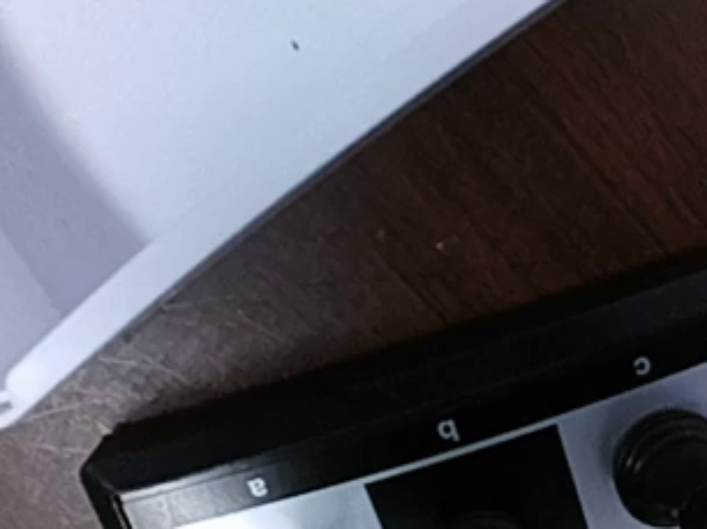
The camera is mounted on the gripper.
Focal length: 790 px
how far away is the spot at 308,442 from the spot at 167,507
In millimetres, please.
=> 27mm
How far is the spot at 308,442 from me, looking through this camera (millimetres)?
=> 120mm
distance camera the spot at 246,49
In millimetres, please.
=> 124mm
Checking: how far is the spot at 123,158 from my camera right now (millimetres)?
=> 128mm
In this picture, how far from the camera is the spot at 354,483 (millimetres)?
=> 121mm
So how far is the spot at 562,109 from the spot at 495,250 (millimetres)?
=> 26mm
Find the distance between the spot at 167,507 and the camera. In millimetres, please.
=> 123mm
